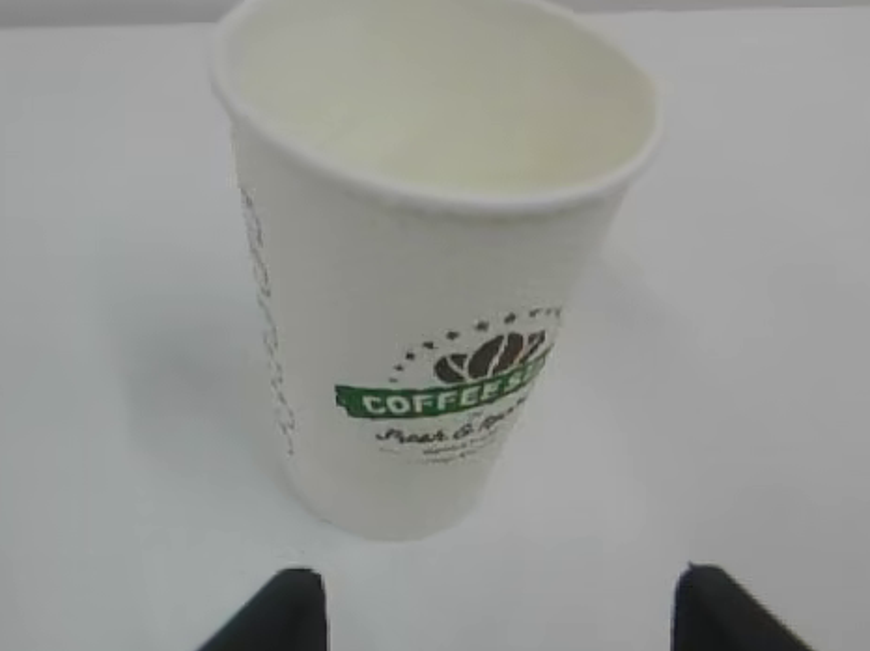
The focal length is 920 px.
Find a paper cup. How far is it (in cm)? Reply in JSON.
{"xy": [428, 260], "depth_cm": 15.8}
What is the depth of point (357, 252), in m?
0.160
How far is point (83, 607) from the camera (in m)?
0.214
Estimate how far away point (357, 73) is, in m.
0.213
